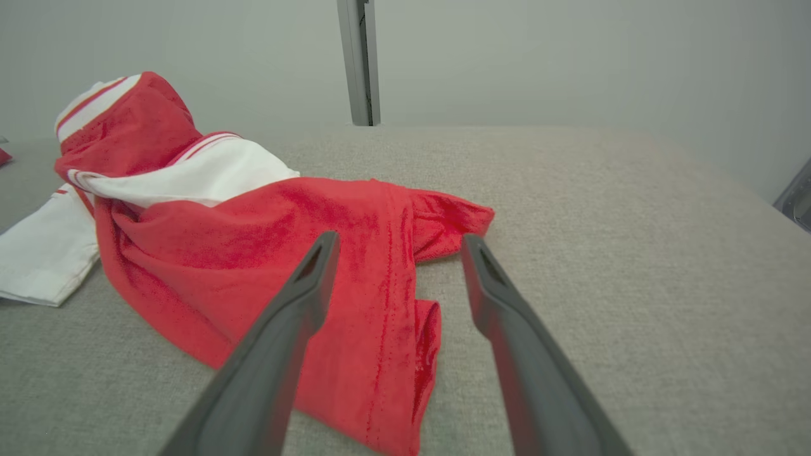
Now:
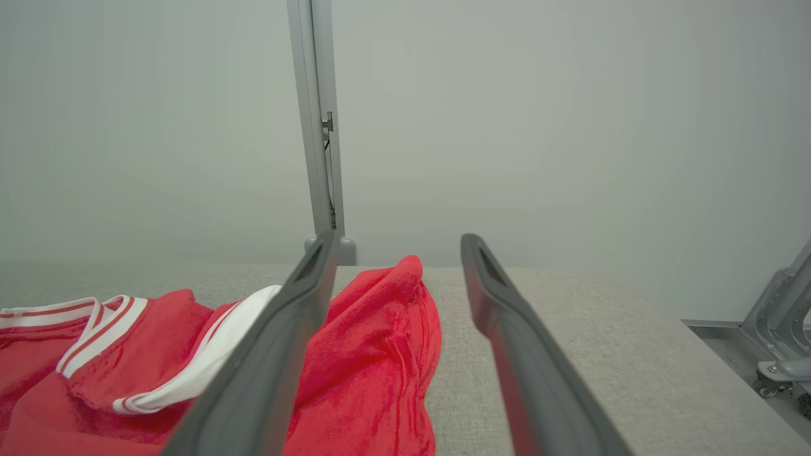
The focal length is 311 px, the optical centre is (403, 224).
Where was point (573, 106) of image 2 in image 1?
out of view
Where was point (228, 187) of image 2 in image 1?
[268, 79]
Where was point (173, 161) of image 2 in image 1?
[214, 53]
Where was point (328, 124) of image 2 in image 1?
[364, 3]
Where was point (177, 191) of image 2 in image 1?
[220, 86]
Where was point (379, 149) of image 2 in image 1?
[415, 29]
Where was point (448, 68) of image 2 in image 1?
out of view
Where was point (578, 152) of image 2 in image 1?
[622, 26]
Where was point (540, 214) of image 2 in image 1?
[576, 98]
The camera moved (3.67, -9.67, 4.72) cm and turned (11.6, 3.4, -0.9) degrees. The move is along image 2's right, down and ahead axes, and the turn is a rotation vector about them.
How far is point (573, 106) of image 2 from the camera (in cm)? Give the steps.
In image 1: out of view, so can't triangulate
Estimated depth ≈ 53.2 cm
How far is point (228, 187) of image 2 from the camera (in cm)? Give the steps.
In image 1: (268, 79)
Lens distortion: small
Without the rotation = (268, 79) rotated by (-11.6, -3.4, 0.9) degrees = (258, 145)
Parallax in y = 145 - 187 = -42 px
Pixels from centre = 145 - 224 = -79 px
Depth = (focal length · move down - pixels from centre · move ahead) / parallax = (311 · (-9.67) - (-79) · 4.72) / (-42) = (-3007.37 - (-372.88)) / (-42) = -2634.49 / (-42) = 62.7 cm
